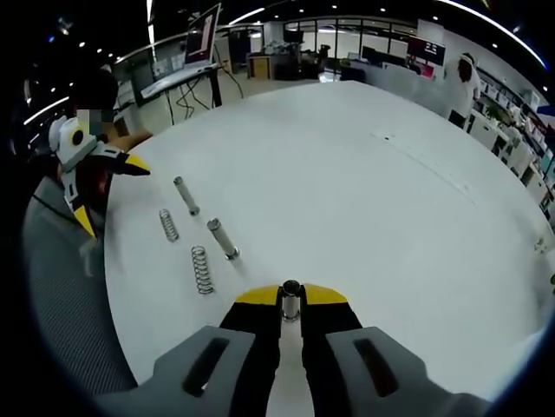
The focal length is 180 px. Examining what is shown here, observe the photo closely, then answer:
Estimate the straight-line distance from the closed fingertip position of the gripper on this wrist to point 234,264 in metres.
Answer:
0.080

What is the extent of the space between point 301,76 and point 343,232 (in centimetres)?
480.7

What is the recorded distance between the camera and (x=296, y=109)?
47.2cm

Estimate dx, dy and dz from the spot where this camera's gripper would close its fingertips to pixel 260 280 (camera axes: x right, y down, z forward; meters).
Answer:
(-0.028, 0.011, 0.045)

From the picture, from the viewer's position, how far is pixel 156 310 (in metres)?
0.140

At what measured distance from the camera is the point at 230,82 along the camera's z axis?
3.507 metres

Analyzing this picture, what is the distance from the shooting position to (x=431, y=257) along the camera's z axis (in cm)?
16.8

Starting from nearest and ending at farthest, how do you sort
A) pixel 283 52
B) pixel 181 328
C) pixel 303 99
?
pixel 181 328 → pixel 303 99 → pixel 283 52

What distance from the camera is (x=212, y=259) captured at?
18.6cm

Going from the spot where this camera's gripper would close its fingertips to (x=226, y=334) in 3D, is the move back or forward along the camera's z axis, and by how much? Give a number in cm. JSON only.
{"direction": "back", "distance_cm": 7.2}

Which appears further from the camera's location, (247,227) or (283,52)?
(283,52)

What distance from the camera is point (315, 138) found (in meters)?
0.351

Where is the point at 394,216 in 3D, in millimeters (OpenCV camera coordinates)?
(144, 14, 214)

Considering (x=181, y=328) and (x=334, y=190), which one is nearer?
(x=181, y=328)

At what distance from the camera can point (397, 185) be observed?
0.254 metres

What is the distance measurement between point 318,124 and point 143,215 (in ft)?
1.330

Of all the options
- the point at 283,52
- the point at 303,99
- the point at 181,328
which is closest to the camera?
the point at 181,328

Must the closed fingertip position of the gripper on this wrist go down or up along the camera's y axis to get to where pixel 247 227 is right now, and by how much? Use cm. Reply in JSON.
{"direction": "up", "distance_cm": 3.7}

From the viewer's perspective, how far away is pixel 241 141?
0.356 metres

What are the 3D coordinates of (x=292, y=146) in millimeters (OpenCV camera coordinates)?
(14, -112, 332)

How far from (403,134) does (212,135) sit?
1.592ft

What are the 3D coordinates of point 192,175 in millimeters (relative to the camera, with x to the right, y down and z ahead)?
(-162, -55, 290)

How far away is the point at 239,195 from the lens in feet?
0.817

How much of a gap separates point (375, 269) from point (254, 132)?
35.1cm

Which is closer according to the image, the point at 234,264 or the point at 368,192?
the point at 234,264

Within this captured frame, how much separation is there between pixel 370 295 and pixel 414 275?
6.2 centimetres

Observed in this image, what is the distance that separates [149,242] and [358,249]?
26.7 cm
